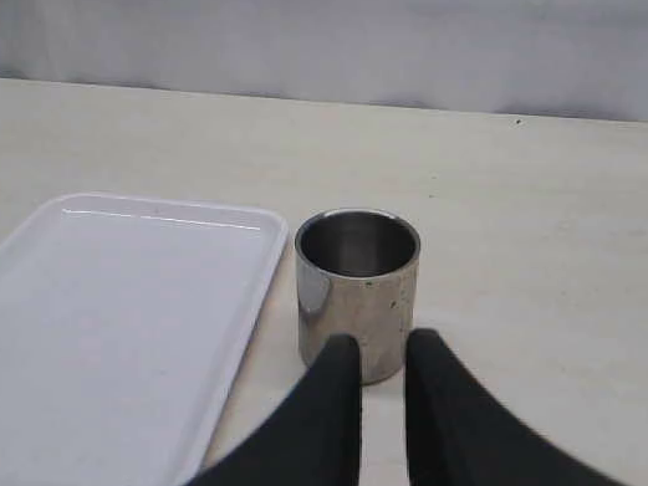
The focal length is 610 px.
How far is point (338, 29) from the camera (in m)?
0.63
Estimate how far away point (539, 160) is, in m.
0.60
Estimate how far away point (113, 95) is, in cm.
66.2
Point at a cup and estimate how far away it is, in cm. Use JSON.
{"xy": [357, 286], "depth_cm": 32.0}
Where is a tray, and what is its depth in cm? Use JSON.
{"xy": [98, 333], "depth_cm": 37.5}
